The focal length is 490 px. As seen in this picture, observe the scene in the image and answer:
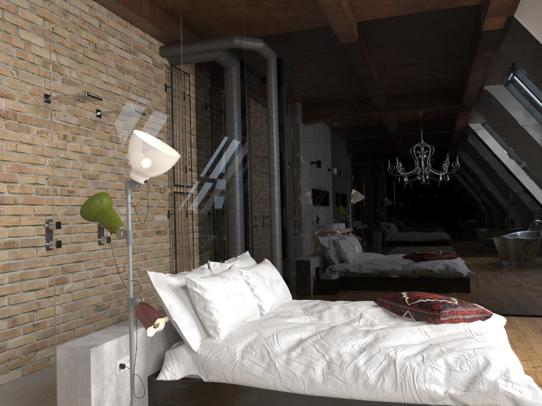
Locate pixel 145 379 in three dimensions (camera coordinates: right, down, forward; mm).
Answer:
(-735, 1031, 2866)

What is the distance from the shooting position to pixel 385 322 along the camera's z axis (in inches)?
132

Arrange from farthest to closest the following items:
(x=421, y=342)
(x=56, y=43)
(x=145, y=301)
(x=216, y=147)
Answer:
(x=216, y=147)
(x=145, y=301)
(x=421, y=342)
(x=56, y=43)

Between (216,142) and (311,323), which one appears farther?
(216,142)

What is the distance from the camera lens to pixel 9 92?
3563mm

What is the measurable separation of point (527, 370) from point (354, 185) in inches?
111

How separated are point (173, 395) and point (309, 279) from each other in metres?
3.22

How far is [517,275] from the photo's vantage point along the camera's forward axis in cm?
518

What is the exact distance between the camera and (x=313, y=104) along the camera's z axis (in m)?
5.90

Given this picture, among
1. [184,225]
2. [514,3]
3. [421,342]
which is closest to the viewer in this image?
[421,342]

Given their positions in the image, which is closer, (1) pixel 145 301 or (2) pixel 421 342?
(2) pixel 421 342

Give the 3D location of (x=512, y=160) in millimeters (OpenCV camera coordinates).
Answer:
(2567, -449, 5213)

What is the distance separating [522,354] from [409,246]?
1.90 metres

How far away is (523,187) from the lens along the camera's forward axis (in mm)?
5178

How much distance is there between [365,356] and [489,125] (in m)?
3.66

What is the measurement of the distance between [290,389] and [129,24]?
2.46 metres

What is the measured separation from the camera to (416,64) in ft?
18.2

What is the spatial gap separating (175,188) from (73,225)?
1.15 m

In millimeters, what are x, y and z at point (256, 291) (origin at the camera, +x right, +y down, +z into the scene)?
(-112, 664, 3689)

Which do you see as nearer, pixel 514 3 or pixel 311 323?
pixel 311 323

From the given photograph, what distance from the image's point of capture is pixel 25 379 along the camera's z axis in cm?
353

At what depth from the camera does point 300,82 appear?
595cm

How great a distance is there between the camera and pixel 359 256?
18.7 ft
